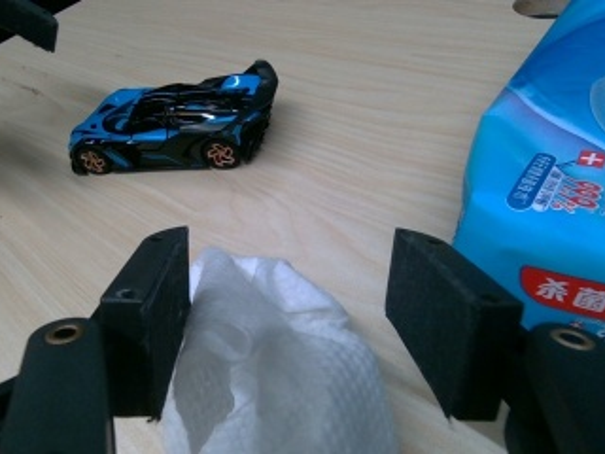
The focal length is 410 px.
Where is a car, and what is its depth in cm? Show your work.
Location: (178, 125)
Opposite edges: (68, 151), (270, 109)
Span in pixels = sqrt((270 - 68)^2 + (151 - 109)^2) = 206 px
True span: about 13.3 cm
Distance = focal length * true span / span in pixels = 410 * 13.3 / 206 = 26.5 cm
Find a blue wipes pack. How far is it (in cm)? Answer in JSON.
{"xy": [554, 231], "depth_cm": 10.7}
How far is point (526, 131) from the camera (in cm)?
14.1
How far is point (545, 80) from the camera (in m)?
0.157
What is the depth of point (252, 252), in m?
0.202
